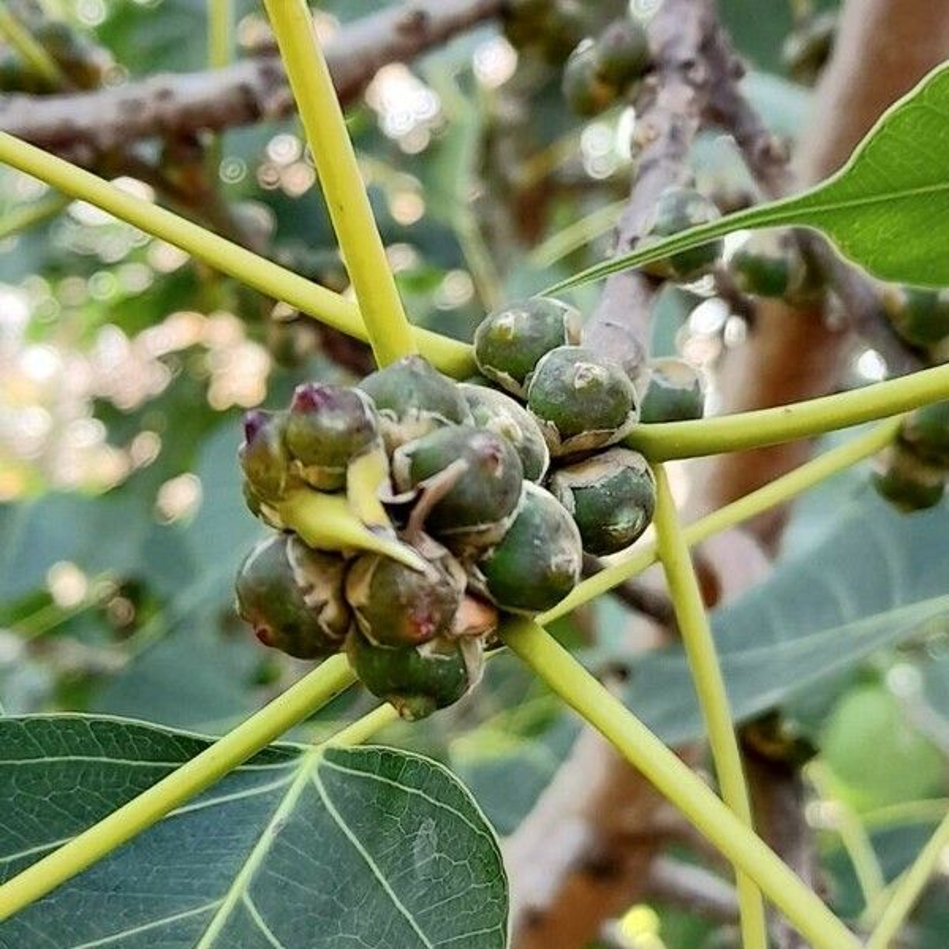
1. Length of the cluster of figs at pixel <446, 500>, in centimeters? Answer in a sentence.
The longest side of the cluster of figs at pixel <446, 500> is approximately 4.7 cm.
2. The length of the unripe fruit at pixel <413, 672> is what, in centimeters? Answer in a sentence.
The span of the unripe fruit at pixel <413, 672> along its longest direction is 1.2 cm.
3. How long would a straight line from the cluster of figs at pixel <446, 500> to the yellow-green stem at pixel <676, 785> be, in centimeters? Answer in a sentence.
In the real scene, the cluster of figs at pixel <446, 500> and the yellow-green stem at pixel <676, 785> are separated by 3.5 cm, point to point.
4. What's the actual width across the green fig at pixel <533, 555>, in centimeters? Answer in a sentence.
The width across the green fig at pixel <533, 555> works out to 1.1 cm.
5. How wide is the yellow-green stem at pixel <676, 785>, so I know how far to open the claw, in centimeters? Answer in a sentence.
Measured across, the yellow-green stem at pixel <676, 785> comes to 0.3 cm.
